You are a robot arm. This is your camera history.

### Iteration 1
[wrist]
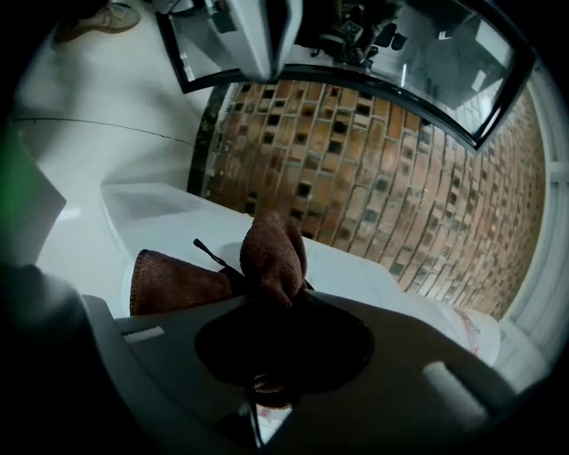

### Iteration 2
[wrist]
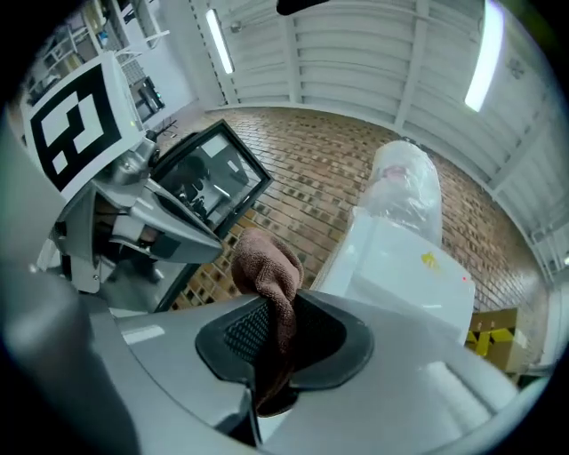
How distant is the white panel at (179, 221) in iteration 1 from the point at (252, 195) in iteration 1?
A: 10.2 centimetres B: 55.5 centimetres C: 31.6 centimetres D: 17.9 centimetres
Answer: C
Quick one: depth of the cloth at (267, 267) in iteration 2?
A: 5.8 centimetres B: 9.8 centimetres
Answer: B
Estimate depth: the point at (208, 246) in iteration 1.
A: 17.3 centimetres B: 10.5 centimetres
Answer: A
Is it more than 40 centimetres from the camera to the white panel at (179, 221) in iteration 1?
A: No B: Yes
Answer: A
